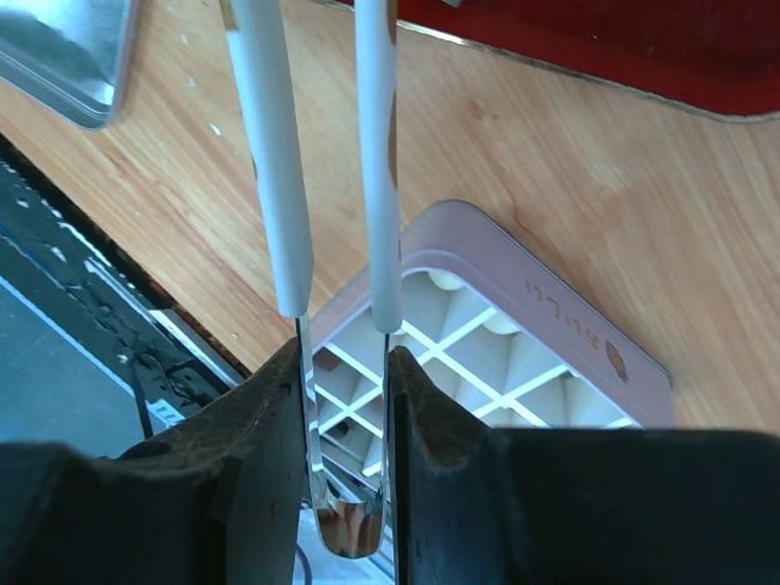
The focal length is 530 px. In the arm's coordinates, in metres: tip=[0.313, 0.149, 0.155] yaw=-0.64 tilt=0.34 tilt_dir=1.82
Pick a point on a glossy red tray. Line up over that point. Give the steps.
Glossy red tray: at (734, 57)
Where the gripper would land: (435, 155)
Error right in the picture ≈ 0.111 m
Error up in the picture ≈ 0.052 m
Picture right, in the arm's axes = (cos(yaw), sin(yaw)) = (cos(-0.64), sin(-0.64)) = (0.802, -0.597)
Picture up, in the arm's axes = (-sin(yaw), cos(yaw)) = (0.597, 0.802)
Move = error right × picture right + error up × picture up = 0.111 × (0.802, -0.597) + 0.052 × (0.597, 0.802) = (0.120, -0.025) m
Goal = tip + move = (0.313, 0.149) + (0.120, -0.025) = (0.433, 0.124) m
Distance to move = √(0.120² + (-0.025)²) = 0.123 m
Lined up before the move (within 0.02 m)? 0.123 ≥ 0.02, so no
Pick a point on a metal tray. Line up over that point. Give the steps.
Metal tray: at (53, 45)
Where the gripper would land: (435, 155)
Error right in the picture ≈ -0.210 m
Error up in the picture ≈ 0.041 m
Picture right, in the arm's axes = (cos(yaw), sin(yaw)) = (cos(-0.64), sin(-0.64)) = (0.802, -0.597)
Picture up, in the arm's axes = (-sin(yaw), cos(yaw)) = (0.597, 0.802)
Move = error right × picture right + error up × picture up = -0.210 × (0.802, -0.597) + 0.041 × (0.597, 0.802) = (-0.144, 0.158) m
Goal = tip + move = (0.313, 0.149) + (-0.144, 0.158) = (0.169, 0.307) m
Distance to move = √((-0.144)² + 0.158²) = 0.214 m
Lined up before the move (within 0.02 m)? 0.214 ≥ 0.02, so no
